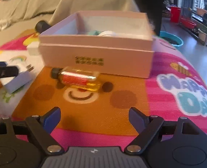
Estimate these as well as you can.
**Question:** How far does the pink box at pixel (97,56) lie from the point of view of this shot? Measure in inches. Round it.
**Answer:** About 9 in.

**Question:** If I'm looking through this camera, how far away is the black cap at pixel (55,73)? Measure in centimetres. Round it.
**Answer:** About 21 cm.

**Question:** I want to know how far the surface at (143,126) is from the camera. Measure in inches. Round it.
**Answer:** About 4 in.

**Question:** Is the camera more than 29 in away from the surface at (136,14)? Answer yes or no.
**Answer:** No.

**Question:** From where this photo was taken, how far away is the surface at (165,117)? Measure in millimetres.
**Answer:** About 164 mm.

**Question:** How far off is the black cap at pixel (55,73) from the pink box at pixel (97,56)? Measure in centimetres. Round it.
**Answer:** About 7 cm.

